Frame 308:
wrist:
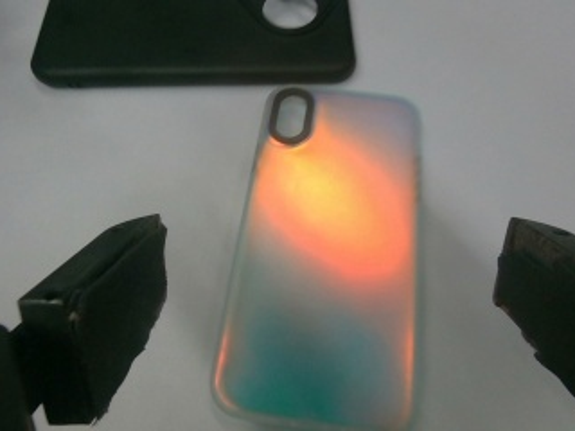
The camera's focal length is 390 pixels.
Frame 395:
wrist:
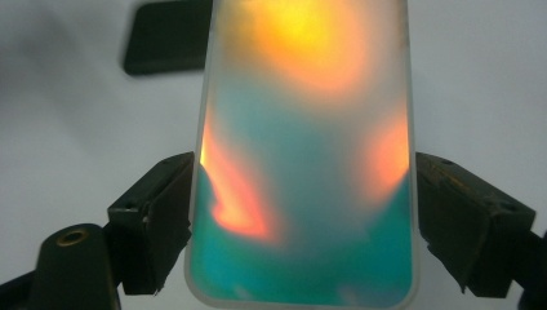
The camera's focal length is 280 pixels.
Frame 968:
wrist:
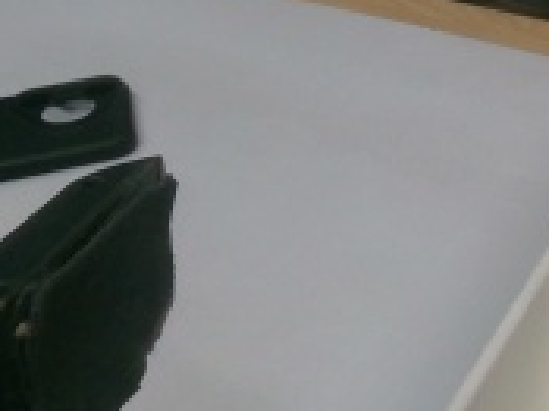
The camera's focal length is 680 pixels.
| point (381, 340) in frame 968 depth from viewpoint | 262mm |
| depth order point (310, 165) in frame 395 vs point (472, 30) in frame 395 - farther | point (472, 30) in frame 395 |
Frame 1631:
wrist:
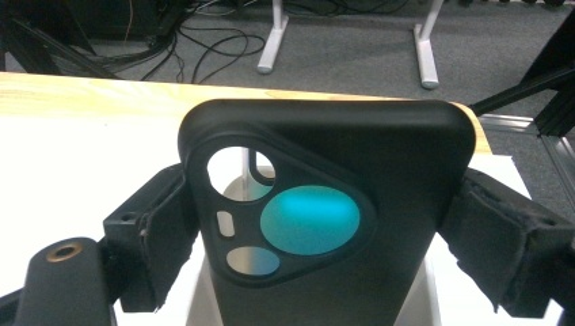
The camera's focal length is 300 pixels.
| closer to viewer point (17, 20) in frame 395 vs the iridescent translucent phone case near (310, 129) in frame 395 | the iridescent translucent phone case near (310, 129) in frame 395 |
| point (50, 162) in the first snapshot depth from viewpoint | 183mm |
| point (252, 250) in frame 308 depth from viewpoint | 167mm |
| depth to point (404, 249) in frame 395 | 79mm |
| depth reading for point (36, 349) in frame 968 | 68mm |
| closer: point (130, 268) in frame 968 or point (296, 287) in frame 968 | point (130, 268) in frame 968 |
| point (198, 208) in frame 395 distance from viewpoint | 82mm |
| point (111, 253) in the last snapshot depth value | 67mm |
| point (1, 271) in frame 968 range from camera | 70mm |
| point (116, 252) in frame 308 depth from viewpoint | 73mm |
